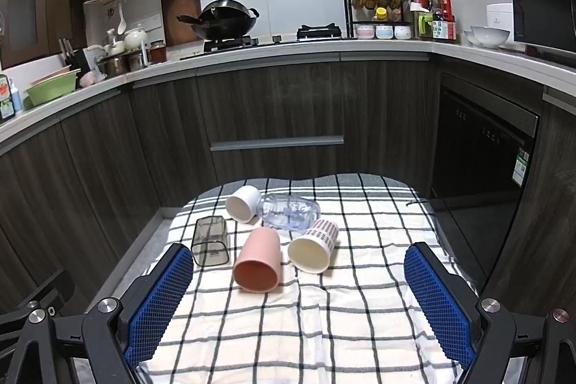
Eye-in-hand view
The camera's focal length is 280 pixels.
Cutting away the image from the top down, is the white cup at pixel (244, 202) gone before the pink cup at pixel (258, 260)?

yes

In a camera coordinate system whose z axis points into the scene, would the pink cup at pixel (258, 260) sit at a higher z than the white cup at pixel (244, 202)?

no

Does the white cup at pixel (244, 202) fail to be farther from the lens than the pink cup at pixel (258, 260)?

no

